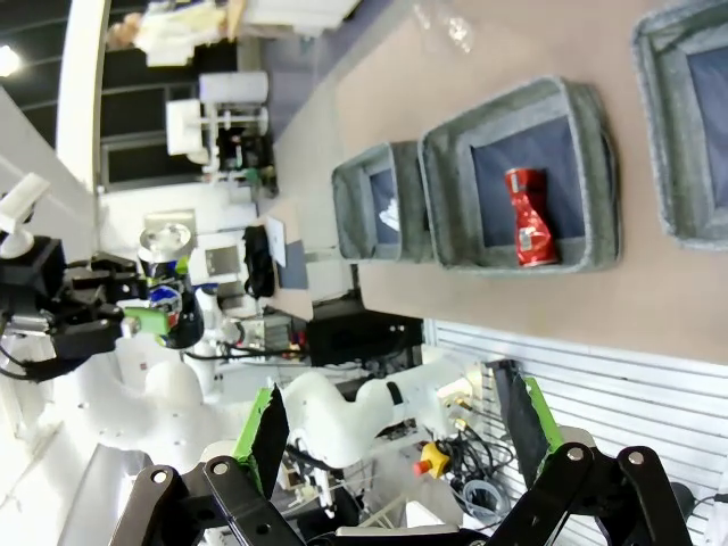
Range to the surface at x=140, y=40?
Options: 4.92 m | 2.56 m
2.56 m
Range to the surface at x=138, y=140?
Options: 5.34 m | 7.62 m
5.34 m
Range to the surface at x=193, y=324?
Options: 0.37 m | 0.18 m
0.37 m
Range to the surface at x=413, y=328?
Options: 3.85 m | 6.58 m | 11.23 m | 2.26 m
2.26 m
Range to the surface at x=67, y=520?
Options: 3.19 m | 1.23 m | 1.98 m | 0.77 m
1.98 m
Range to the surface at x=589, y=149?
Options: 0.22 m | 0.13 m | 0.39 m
0.39 m
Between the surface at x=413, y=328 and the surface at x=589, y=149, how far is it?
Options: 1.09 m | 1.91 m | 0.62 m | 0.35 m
1.91 m
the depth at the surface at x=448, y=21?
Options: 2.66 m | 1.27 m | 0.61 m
0.61 m
